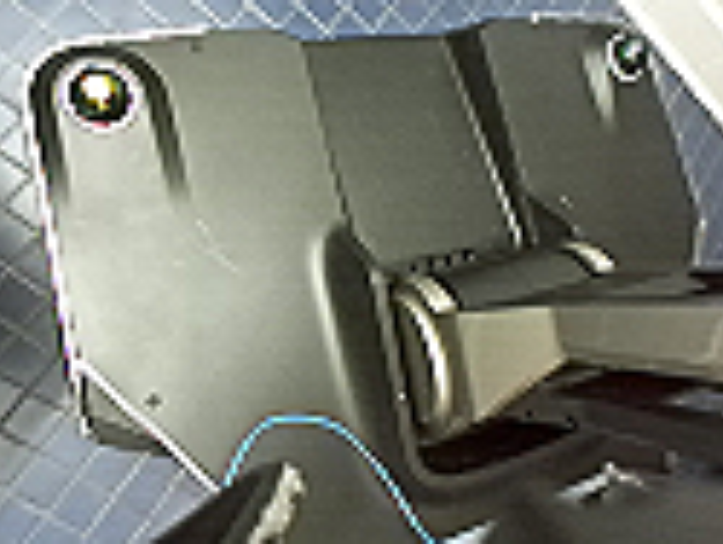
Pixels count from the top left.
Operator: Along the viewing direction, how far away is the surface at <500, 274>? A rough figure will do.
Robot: 39 centimetres
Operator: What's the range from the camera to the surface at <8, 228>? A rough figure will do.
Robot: 61 centimetres
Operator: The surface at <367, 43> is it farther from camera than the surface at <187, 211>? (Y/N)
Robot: Y
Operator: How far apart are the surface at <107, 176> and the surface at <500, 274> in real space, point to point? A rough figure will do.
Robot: 30 centimetres
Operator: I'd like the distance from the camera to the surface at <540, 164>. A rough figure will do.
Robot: 53 centimetres
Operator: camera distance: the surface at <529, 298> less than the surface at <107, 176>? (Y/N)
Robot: Y
